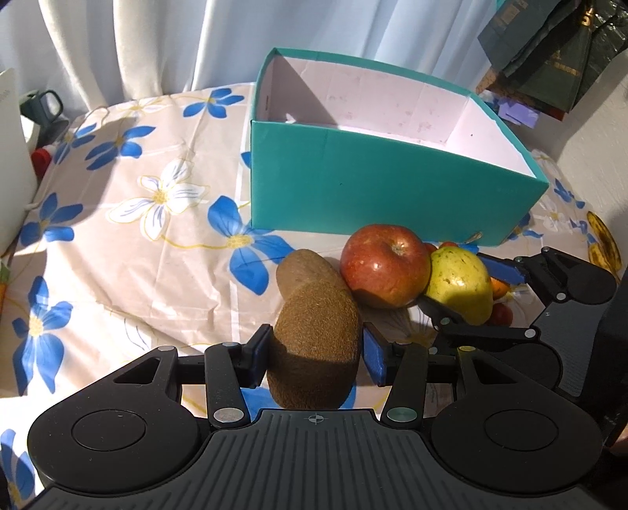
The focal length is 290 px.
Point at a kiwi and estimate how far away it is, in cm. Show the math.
Location: (314, 346)
Opposite edges: (270, 342), (360, 348)
Size in the image = √((360 - 270)² + (348 - 342)²) = 90 px
Actual size ≈ 4.0 cm
Distance = focal length × actual size / size in the image = 290 × 4.0 / 90 = 12.9 cm
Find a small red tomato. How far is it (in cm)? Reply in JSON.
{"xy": [502, 314], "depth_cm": 22.5}
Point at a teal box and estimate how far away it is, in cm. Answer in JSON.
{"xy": [356, 142], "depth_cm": 18.6}
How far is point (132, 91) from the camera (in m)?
0.360
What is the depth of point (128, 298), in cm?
20.2
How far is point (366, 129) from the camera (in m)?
0.391
